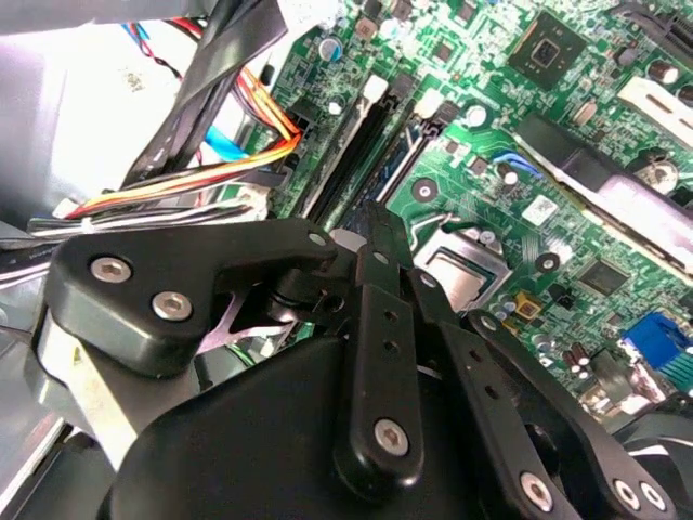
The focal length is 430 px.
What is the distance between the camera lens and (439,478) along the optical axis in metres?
0.071

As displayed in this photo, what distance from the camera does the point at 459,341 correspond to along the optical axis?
0.100m

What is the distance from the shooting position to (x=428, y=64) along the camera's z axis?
16.9 cm

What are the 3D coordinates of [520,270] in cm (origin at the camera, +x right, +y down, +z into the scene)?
(8.9, 0.7, 21.7)

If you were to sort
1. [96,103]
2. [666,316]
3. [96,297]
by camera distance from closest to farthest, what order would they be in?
1. [96,297]
2. [96,103]
3. [666,316]

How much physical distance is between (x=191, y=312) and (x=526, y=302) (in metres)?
0.187

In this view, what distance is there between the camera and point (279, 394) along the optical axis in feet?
0.235

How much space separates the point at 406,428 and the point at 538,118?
12.0cm

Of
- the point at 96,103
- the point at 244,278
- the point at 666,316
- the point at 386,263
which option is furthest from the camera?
the point at 666,316

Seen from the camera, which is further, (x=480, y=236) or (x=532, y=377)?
(x=480, y=236)

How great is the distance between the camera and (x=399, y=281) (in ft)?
0.404

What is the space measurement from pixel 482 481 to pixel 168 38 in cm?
14.6

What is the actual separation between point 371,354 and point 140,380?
0.041 m

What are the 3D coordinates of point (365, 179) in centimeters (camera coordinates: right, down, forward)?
(0.9, -3.5, 19.4)

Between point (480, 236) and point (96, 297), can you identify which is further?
point (480, 236)

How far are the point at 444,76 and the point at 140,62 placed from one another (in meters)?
0.112

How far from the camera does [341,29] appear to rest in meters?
0.164

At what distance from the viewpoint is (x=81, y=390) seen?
7.3 cm

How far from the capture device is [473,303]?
0.728 ft

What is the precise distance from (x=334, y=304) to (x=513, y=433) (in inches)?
2.14

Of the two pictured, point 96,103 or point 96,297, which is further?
point 96,103

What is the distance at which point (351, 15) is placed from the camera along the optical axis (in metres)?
0.161

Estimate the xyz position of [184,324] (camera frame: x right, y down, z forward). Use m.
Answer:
(-0.027, 0.012, 0.072)
